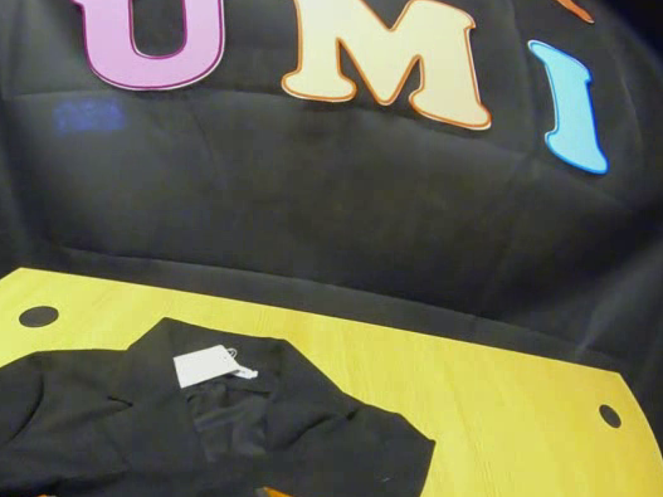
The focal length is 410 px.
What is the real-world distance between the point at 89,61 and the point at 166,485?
767 millimetres

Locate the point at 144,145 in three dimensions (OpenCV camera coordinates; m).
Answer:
(-0.304, -0.222, 0.670)

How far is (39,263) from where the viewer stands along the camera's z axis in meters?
0.71

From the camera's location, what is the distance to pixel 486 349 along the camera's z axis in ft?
1.95

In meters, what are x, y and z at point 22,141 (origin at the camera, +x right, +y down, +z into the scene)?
(-0.552, -0.286, 0.634)

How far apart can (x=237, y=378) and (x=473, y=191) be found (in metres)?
0.56

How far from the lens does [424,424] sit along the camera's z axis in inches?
15.27

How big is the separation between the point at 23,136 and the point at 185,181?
0.35m

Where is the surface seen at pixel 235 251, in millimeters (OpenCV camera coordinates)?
(-170, 5, 735)

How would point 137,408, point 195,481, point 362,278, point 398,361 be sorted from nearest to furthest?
point 195,481 < point 137,408 < point 398,361 < point 362,278

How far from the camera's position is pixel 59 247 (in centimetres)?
70.6

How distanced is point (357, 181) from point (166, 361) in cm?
47.0

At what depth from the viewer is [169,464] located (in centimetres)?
24.9

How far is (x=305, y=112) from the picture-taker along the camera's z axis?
26.50 inches

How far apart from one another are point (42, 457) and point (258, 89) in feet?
2.18

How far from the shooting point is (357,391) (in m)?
0.42

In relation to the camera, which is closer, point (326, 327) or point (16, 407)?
point (16, 407)

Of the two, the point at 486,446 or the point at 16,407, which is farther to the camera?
the point at 486,446

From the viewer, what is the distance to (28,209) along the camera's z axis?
2.215 ft

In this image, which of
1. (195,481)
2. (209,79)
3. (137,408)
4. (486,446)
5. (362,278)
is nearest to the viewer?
(195,481)

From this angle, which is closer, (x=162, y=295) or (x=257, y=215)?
(x=162, y=295)

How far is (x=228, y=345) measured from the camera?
0.44m

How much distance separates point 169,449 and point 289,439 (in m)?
0.10
